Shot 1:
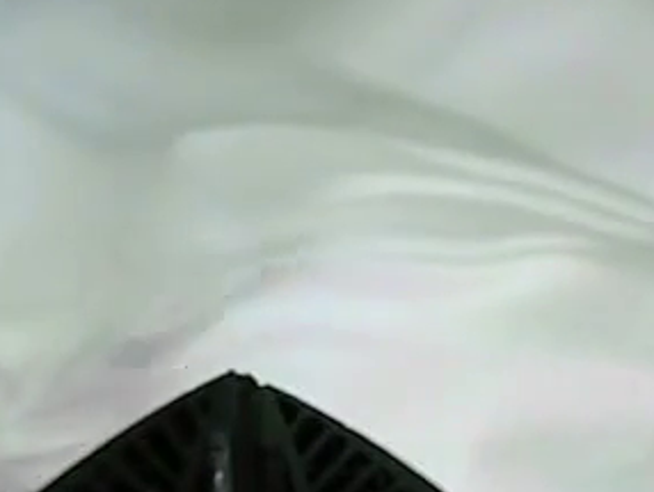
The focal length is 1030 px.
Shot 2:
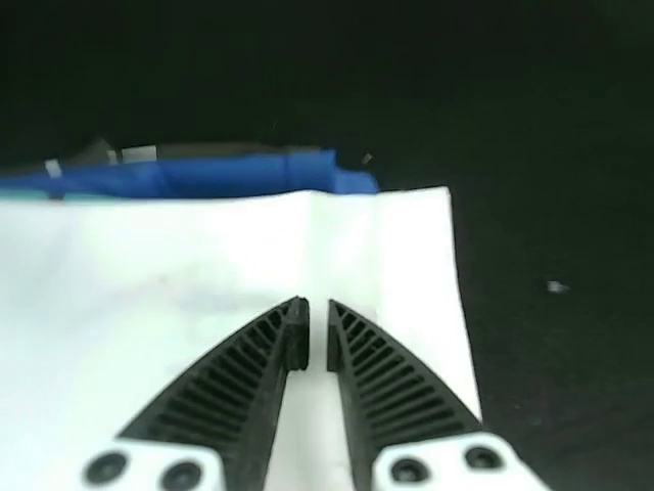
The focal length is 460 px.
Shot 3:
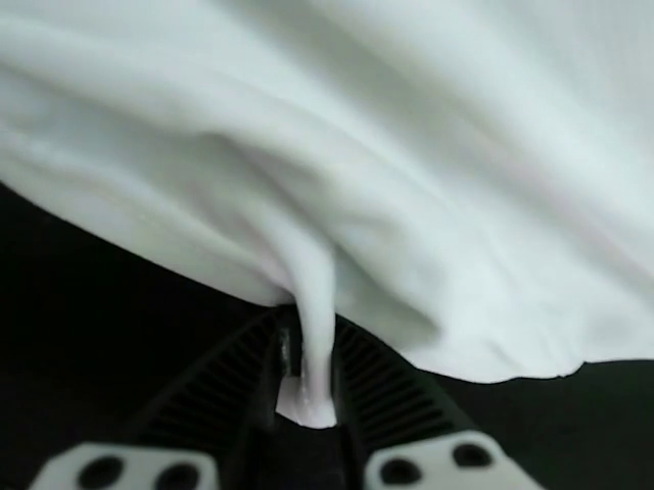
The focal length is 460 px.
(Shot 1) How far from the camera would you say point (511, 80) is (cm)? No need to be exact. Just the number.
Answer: 17
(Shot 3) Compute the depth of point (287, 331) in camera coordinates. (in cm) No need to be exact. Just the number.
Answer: 13
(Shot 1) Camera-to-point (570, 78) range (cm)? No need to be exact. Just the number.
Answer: 17
